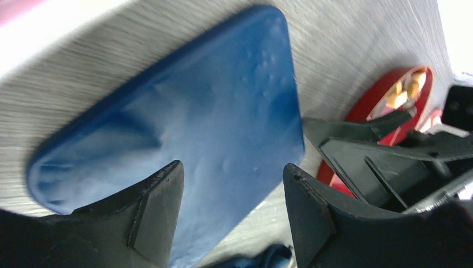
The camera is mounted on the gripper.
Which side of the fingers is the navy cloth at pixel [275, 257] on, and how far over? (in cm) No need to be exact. 6 cm to the right
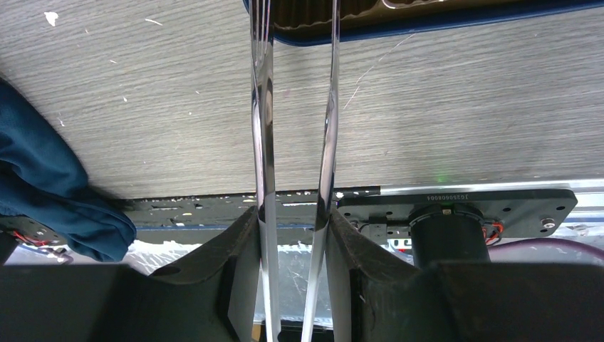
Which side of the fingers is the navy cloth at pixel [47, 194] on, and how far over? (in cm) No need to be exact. 25 cm to the left
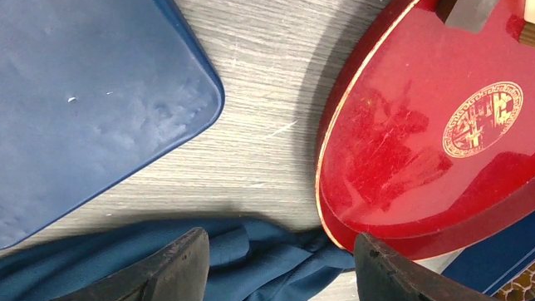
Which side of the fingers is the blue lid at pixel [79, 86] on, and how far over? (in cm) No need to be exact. 10 cm to the left
